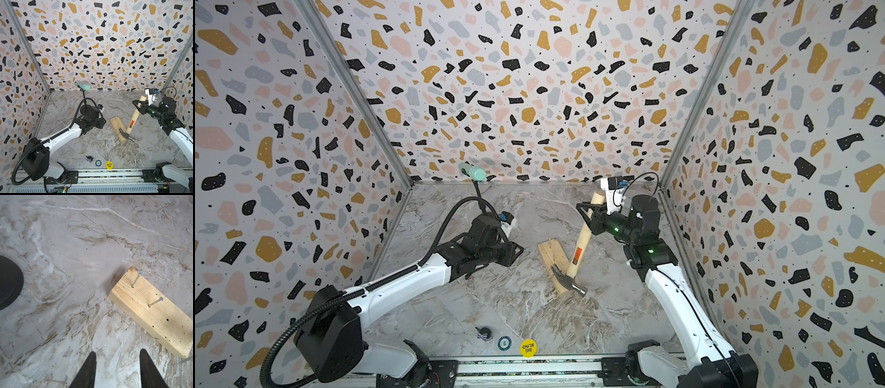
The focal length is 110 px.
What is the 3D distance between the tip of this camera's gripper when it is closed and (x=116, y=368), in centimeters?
15.3

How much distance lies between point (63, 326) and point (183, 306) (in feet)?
0.991

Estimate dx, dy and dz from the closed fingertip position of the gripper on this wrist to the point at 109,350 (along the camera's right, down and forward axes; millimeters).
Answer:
(12, 61, 130)

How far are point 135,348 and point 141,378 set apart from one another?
156 mm

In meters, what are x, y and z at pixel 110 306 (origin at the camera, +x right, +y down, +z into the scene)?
(0.034, 0.033, 0.250)

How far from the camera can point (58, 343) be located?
22.2 cm

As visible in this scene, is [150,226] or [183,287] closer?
[183,287]

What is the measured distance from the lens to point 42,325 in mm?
231

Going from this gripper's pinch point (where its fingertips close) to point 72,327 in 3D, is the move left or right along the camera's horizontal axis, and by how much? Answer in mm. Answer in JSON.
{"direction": "left", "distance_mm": 62}

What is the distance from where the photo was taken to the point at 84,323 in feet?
0.773

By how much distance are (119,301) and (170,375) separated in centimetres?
19.2

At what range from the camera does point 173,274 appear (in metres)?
0.289

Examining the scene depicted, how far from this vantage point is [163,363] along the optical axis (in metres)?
0.216

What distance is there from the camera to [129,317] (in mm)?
244

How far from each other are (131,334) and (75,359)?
124 millimetres

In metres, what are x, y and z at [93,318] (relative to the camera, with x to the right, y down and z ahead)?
(-0.004, 0.055, 0.240)

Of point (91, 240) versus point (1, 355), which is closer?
point (1, 355)

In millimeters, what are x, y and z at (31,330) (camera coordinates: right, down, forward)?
(-120, 70, 227)

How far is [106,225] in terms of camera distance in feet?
1.057

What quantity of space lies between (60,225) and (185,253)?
38.3 cm

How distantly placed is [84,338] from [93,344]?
0.075 feet

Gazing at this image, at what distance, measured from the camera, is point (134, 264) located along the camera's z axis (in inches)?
11.38

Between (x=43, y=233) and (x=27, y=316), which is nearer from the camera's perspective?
(x=27, y=316)

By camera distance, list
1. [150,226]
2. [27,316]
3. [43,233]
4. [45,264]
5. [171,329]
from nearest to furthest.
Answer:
[171,329] → [27,316] → [45,264] → [43,233] → [150,226]

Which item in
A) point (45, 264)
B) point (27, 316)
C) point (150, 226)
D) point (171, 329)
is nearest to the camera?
point (171, 329)

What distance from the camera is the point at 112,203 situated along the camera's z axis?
352mm

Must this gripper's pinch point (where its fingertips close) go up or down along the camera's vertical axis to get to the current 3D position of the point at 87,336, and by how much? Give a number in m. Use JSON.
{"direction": "down", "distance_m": 0.034}
